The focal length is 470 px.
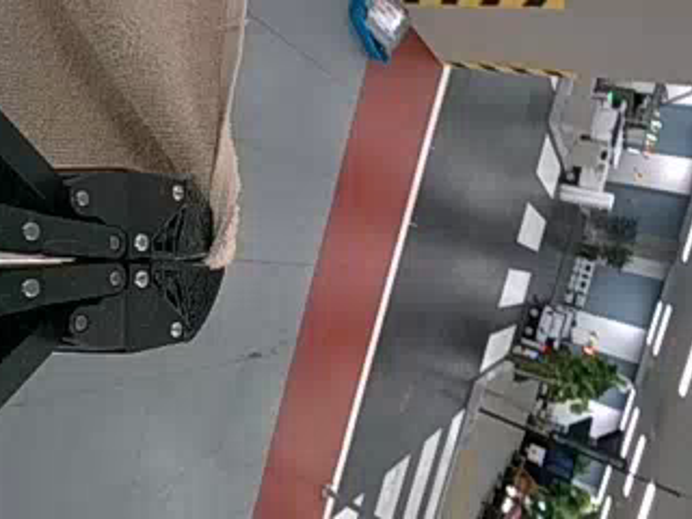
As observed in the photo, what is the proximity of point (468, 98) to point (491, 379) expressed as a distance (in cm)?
472.3

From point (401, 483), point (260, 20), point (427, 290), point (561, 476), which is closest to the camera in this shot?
point (260, 20)

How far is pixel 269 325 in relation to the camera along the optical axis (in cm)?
209.8

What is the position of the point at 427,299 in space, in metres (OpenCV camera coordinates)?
(0.665, 0.325, 3.789)

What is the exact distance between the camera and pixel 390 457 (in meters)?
4.01

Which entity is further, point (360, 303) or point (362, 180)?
point (360, 303)

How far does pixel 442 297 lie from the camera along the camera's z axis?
4.09 m

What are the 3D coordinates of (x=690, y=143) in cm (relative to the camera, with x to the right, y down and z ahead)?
(894.4, -300.4, 1142.4)

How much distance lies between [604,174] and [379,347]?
688.9 cm

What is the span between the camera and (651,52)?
197.0 cm

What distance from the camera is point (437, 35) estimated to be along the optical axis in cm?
242.5

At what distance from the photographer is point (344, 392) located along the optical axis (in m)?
2.94

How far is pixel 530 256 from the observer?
7335 millimetres

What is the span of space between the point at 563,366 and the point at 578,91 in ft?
15.53

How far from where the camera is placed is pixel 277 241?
200.3cm

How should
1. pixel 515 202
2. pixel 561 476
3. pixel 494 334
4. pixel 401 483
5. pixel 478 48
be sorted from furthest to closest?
pixel 561 476
pixel 494 334
pixel 515 202
pixel 401 483
pixel 478 48

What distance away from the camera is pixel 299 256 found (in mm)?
2162

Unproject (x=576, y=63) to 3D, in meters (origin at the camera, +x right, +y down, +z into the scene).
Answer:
(1.168, -0.993, 2.281)

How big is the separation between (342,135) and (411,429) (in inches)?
122.25

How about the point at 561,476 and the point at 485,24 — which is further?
the point at 561,476

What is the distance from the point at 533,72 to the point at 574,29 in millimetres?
563

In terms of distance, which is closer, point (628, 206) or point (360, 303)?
point (360, 303)

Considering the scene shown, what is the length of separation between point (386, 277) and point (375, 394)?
0.94 meters
